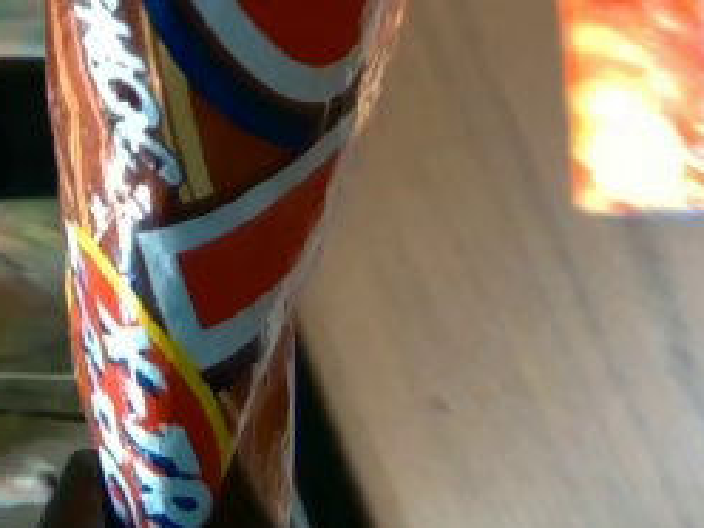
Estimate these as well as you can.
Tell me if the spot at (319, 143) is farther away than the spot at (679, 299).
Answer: Nope
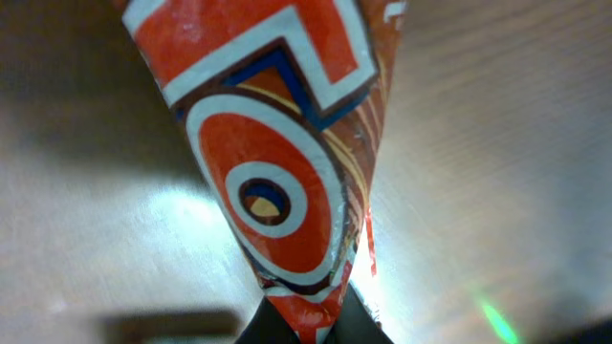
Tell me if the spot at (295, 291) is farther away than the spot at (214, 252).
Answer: Nope
